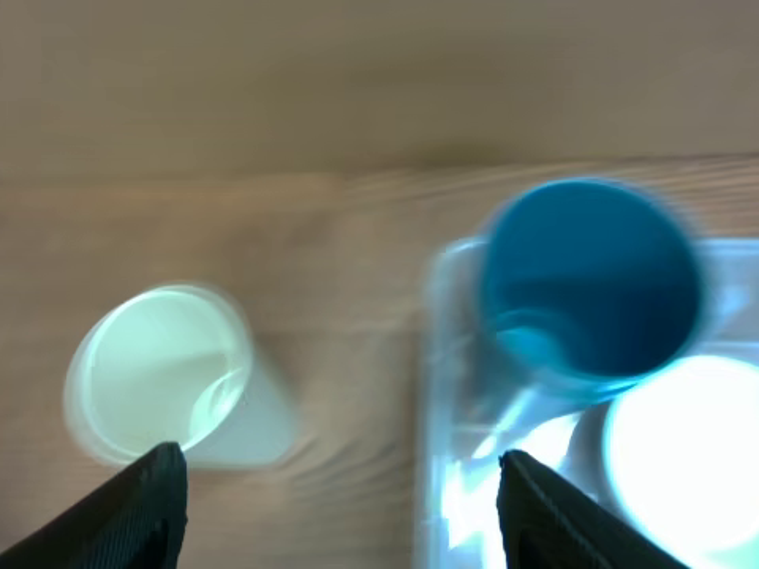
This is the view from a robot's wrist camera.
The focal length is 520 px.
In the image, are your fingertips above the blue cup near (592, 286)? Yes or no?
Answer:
no
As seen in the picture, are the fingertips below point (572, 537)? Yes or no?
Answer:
no
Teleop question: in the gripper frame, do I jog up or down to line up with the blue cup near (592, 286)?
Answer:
down
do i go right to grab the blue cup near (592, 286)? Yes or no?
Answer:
yes
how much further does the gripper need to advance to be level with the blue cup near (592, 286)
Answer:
roughly 162mm
